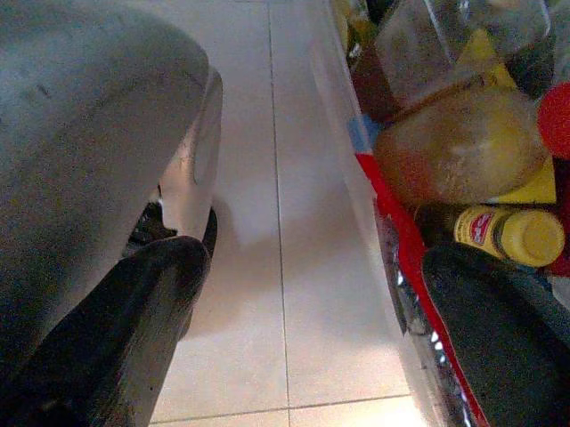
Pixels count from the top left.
Find the real distance, not the image one, between the spot at pixel column 499, row 360 and the spot at pixel column 101, row 113. Tell me briefly.
Looks like 11.3 cm.
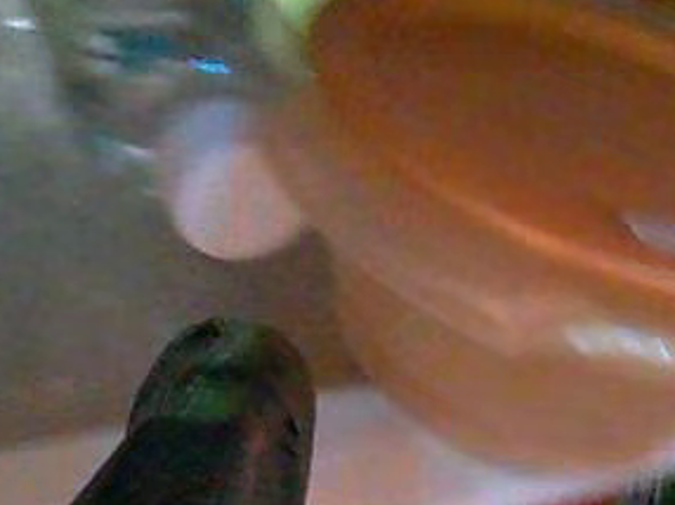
Find the real distance, not the image one, between the spot at pixel column 208, row 374 and the spot at pixel column 428, row 215. Tell me briefly.
Looks like 7.3 cm.
